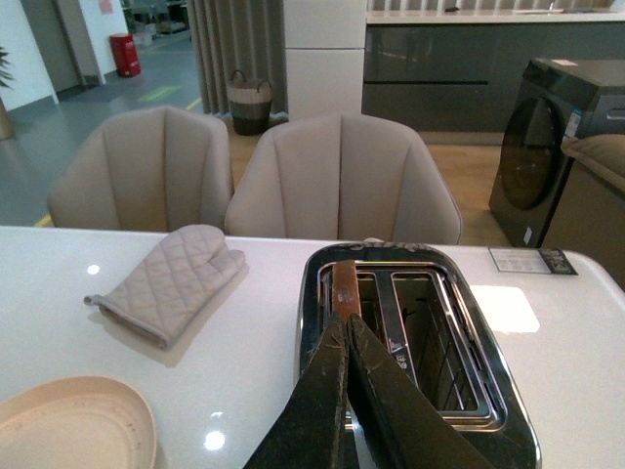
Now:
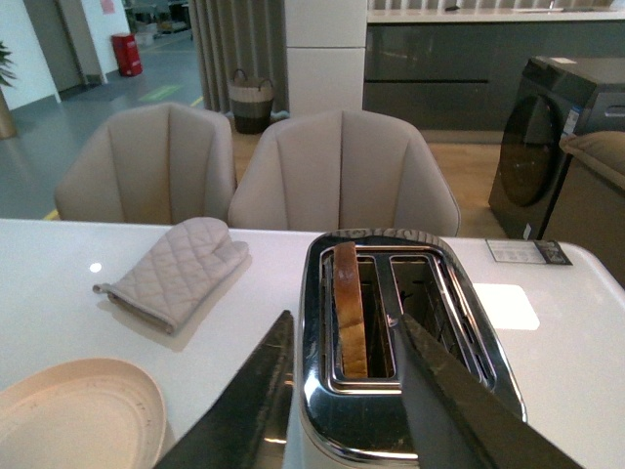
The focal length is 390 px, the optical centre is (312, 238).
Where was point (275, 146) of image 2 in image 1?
[273, 151]
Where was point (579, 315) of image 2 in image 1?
[586, 327]
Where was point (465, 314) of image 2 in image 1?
[472, 338]
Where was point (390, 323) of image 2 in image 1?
[392, 349]
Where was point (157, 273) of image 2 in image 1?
[150, 283]
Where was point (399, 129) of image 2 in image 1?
[400, 134]
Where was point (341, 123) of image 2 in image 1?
[340, 127]
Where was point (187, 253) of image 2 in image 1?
[181, 263]
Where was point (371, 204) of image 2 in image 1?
[371, 210]
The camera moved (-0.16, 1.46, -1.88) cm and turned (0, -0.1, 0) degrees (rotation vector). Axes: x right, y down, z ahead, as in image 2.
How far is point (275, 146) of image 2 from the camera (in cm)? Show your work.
In image 1: (273, 151)
Lens distortion: small
Without the rotation = (273, 151) rotated by (0, 0.1, 0) degrees = (274, 151)
Parallax in y = 151 − 146 = 5 px, too small to triangulate
Estimated depth ≈ 87.4 cm
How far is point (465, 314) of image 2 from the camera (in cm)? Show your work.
In image 1: (472, 338)
Lens distortion: small
Without the rotation = (472, 338) rotated by (0, 0.1, 0) degrees = (473, 338)
Parallax in y = 338 − 314 = 24 px
Pixels from centre = 338 − 238 = 100 px
Depth = (focal length × move down − pixels from centre × move ahead) ÷ parallax = (390 × 1.46 − 100 × (-1.88)) ÷ 24 = (569.4 − (-188)) ÷ 24 = 757.4 ÷ 24 = 31.6 cm
